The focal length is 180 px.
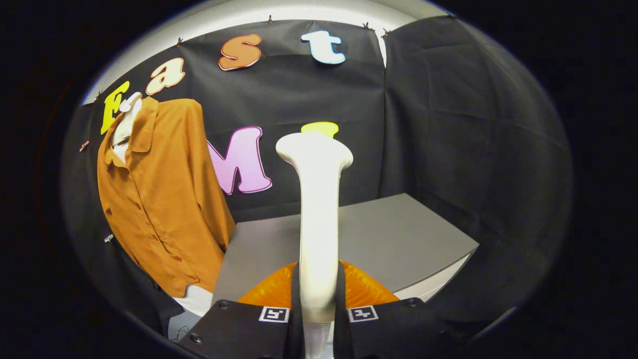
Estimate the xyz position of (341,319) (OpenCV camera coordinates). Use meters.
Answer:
(0.011, 0.077, 0.058)

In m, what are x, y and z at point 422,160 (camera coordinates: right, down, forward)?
(0.441, -0.102, 0.660)

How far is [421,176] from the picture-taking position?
2.229ft

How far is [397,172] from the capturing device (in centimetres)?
81.6

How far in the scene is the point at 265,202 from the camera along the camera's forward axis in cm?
79.1

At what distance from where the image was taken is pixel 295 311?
6.5cm

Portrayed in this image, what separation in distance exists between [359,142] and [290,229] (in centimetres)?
58.2

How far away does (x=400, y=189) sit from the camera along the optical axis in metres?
0.84

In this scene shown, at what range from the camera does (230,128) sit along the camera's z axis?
2.104 feet

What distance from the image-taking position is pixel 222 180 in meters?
0.71

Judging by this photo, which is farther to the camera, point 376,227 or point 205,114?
point 205,114

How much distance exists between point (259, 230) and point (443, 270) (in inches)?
16.22

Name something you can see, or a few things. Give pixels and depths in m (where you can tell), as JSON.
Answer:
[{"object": "flat grey tabletop", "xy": [402, 241], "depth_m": 0.304}, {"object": "orange-brown buttoned shirt", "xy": [160, 198]}, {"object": "white mannequin", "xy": [127, 120]}, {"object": "white plastic garment steamer", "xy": [317, 215], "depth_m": 0.124}, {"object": "small square black-and-white fiducial marker", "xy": [273, 314], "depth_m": 0.056}]

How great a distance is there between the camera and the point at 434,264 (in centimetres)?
22.4

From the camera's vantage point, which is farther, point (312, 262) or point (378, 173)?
point (378, 173)

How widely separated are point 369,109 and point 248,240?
30.85 inches

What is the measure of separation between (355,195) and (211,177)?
70.8 cm
